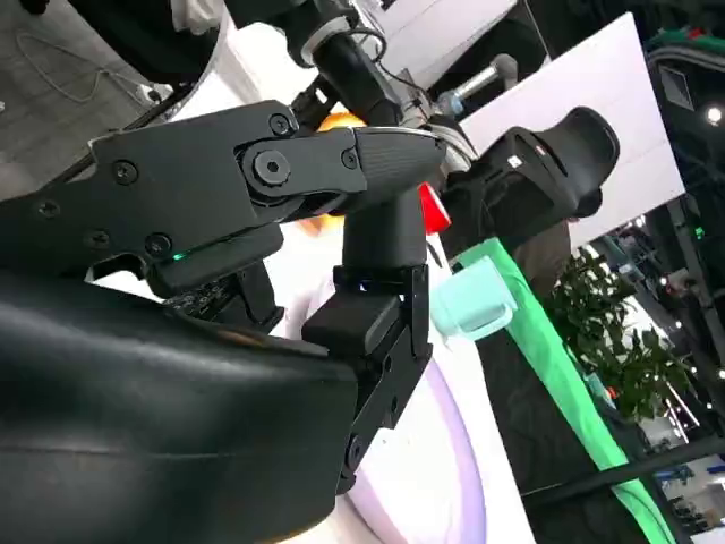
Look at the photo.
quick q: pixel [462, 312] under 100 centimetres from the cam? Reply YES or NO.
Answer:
YES
